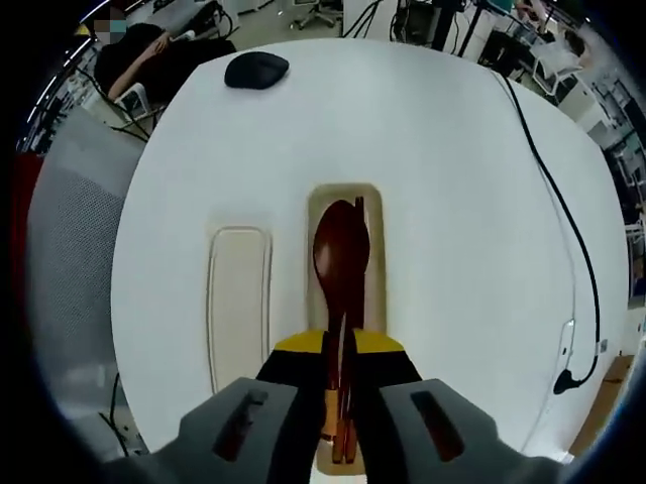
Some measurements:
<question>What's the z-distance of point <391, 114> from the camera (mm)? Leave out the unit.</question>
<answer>189</answer>
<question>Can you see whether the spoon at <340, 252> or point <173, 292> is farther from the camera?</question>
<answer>point <173, 292></answer>
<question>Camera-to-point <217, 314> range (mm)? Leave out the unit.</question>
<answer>146</answer>
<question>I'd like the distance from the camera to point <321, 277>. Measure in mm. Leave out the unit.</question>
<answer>124</answer>
